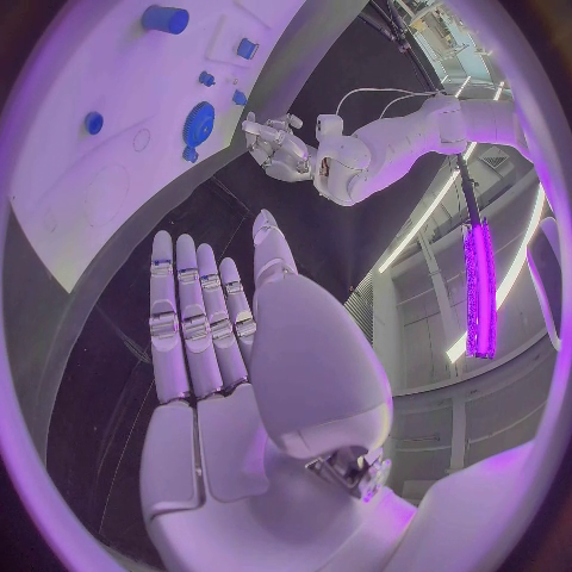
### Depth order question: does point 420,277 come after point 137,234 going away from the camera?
yes

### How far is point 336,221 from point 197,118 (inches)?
39.5 in

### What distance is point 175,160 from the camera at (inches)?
7.6 in

